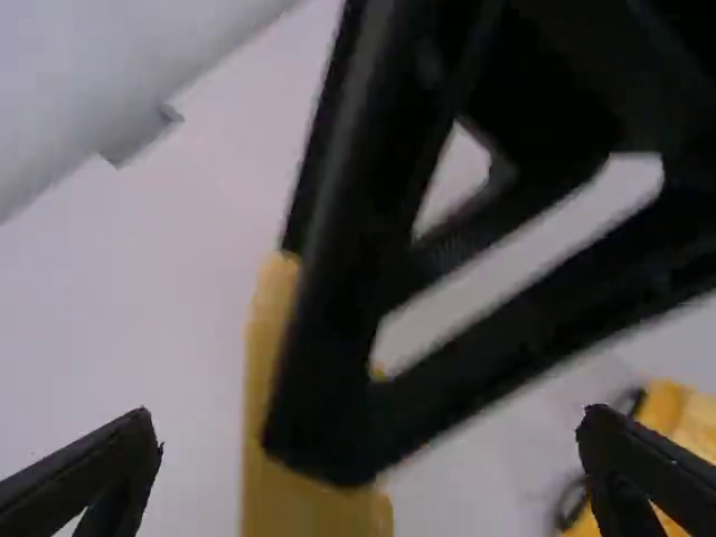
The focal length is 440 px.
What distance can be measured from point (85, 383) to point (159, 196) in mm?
134

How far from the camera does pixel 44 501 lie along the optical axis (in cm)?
6.3

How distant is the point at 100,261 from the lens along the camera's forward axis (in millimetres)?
289

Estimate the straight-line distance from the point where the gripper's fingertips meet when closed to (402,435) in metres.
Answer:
0.043

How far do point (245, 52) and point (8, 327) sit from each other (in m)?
0.279

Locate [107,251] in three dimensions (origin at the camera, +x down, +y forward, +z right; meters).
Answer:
(-0.015, 0.292, -0.175)

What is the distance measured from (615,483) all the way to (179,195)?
30.6 centimetres

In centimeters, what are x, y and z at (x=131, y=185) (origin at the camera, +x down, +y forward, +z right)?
(-6.4, 31.9, -17.4)

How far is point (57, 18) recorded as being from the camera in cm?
29.8

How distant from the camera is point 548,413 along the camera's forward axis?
221 mm

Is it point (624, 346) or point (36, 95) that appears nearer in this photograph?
point (624, 346)

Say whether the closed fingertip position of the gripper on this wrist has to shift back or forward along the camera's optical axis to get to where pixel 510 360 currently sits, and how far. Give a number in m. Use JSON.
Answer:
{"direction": "back", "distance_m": 0.042}

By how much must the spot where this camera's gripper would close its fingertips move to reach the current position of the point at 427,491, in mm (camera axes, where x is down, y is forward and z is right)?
(71, 114, 29)

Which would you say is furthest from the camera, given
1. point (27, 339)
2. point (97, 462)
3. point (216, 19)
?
point (216, 19)

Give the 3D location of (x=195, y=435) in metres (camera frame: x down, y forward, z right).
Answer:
(0.087, 0.231, -0.092)

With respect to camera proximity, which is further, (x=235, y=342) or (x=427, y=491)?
(x=235, y=342)

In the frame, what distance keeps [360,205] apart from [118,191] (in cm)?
33.2

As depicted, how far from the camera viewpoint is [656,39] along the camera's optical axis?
1.85 inches

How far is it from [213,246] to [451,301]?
0.157 m

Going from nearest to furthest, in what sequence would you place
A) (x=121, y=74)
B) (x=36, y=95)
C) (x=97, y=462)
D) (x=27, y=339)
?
(x=97, y=462) → (x=27, y=339) → (x=36, y=95) → (x=121, y=74)

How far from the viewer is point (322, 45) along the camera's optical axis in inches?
14.74

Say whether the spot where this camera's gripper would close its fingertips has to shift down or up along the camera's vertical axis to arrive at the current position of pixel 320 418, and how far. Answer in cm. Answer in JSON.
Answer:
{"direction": "up", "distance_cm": 1.7}

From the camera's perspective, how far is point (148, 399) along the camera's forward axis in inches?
9.52

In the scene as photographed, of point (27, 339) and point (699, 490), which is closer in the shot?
point (699, 490)

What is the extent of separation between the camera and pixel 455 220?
0.095 meters

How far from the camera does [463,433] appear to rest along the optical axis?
0.220m

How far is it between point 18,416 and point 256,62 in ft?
1.015
